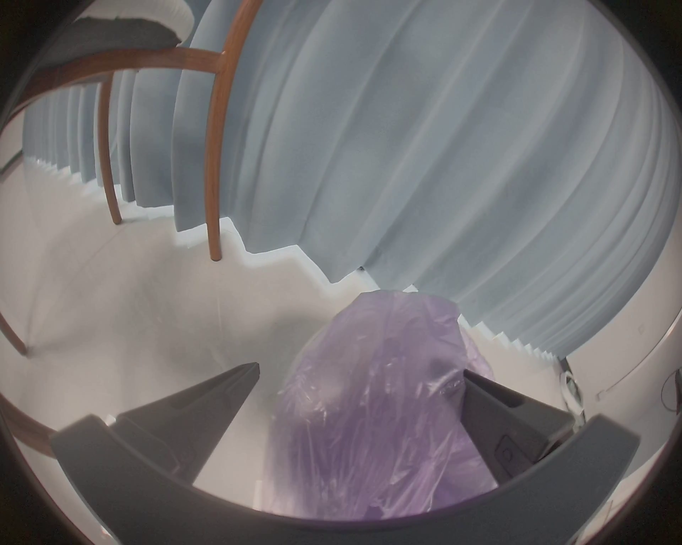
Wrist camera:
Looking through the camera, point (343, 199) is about 0.352 meters away.
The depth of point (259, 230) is 0.379 meters.
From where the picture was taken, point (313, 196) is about 0.397 meters away.
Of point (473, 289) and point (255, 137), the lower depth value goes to point (255, 137).
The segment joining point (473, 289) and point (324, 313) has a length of 0.418 meters.
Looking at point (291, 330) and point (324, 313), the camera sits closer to point (291, 330).
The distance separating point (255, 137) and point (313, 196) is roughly 0.175 meters.
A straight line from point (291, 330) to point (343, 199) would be 0.283 meters long.
